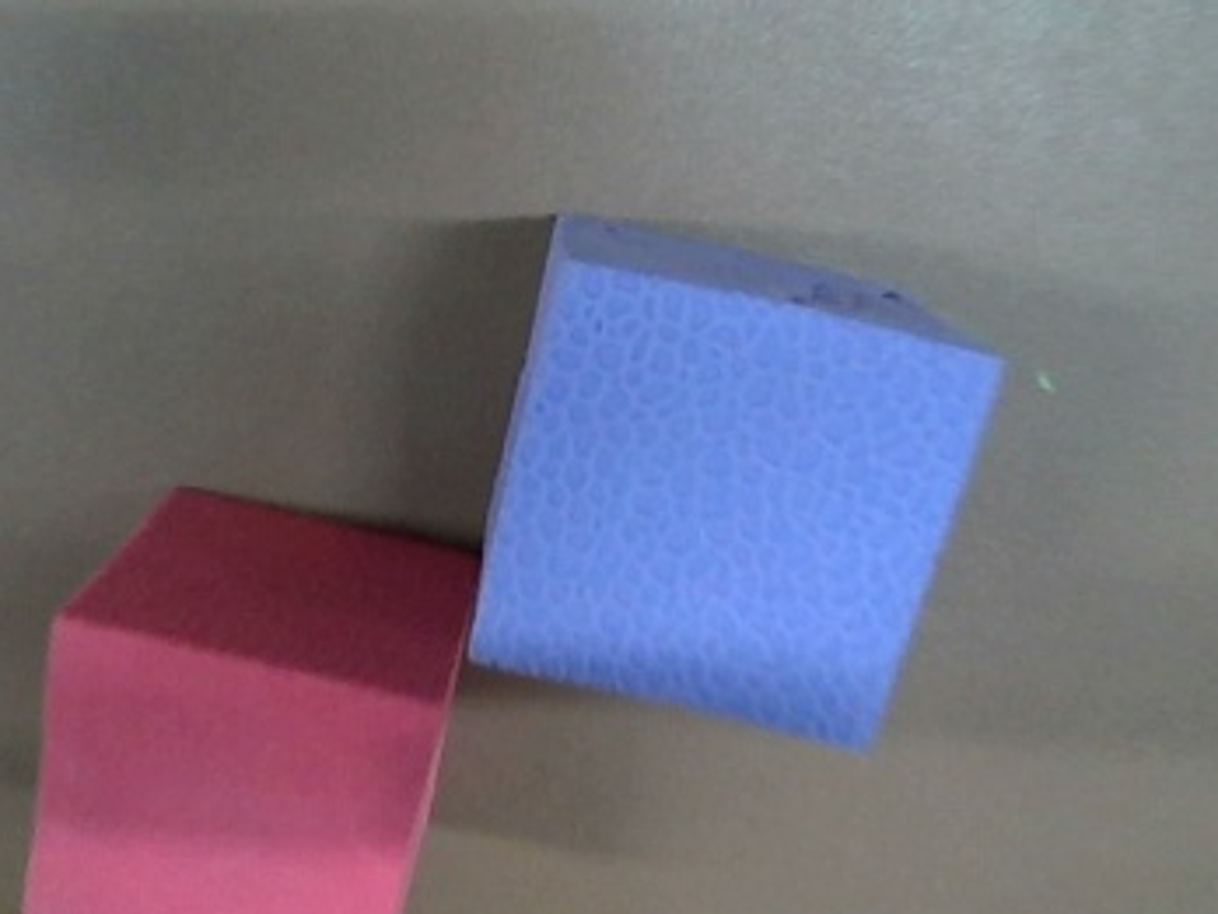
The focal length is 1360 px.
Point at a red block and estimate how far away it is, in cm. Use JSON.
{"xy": [246, 758], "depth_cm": 20.1}
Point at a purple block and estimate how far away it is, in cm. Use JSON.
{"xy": [733, 481], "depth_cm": 18.1}
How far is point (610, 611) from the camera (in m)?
0.19
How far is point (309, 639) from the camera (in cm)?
20.9
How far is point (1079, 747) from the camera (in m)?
0.25
